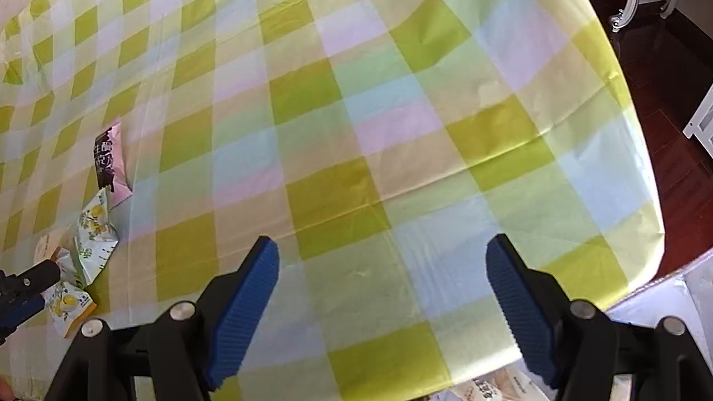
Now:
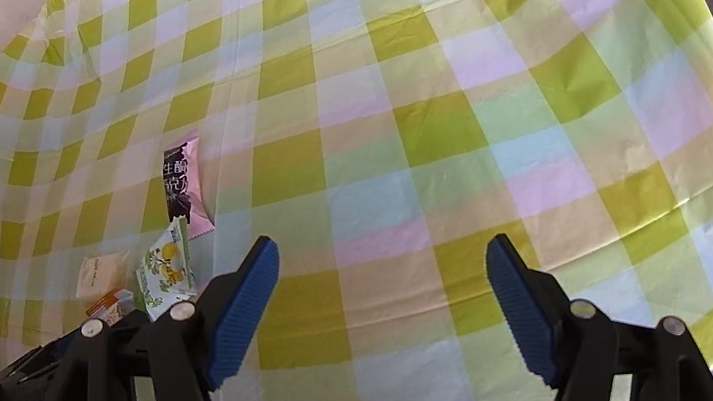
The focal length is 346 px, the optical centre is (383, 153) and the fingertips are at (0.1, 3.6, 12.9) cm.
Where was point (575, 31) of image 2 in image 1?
out of view
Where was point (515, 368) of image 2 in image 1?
[354, 289]
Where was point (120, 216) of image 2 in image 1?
[67, 200]
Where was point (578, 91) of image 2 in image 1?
[432, 43]
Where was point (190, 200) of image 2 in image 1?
[114, 173]
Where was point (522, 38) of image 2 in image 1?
[385, 5]
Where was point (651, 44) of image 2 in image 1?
out of view
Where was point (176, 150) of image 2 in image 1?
[103, 134]
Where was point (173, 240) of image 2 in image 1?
[100, 203]
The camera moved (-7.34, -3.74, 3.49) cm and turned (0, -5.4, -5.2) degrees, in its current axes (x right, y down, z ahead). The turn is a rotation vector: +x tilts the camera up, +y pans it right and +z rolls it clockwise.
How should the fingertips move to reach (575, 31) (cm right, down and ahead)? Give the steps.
Match in image 1: out of view, so can't triangulate
Depth ≈ 22.5 cm
Right of the camera ≈ 14.8 cm
Down from the camera ≈ -9.4 cm
Offset = (right, down, depth) − fingertips = (14.8, -9.4, 22.5) − (0.1, 3.6, 12.9) = (14.7, -13.0, 9.6) cm
Would closing now pinch that exact spot? no
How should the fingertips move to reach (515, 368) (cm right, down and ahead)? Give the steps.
Match in image 1: (354, 289)
Lens distortion: too large to triangulate
Depth ≈ 14.3 cm
Right of the camera ≈ 6.8 cm
Down from the camera ≈ 11.0 cm
Offset = (right, down, depth) − fingertips = (6.8, 11.0, 14.3) − (0.1, 3.6, 12.9) = (6.7, 7.4, 1.4) cm
Would closing now pinch that exact spot? no
